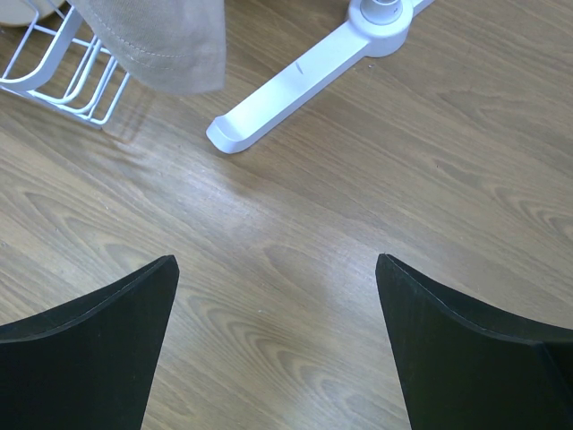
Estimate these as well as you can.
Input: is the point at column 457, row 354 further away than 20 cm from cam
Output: no
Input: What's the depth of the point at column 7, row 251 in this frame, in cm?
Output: about 30.4 cm
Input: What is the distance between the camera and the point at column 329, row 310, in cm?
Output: about 29.0 cm
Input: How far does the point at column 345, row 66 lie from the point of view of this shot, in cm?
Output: about 31.4 cm
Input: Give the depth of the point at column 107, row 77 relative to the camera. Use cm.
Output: about 28.9 cm
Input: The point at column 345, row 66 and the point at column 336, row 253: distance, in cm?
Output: about 16.6 cm
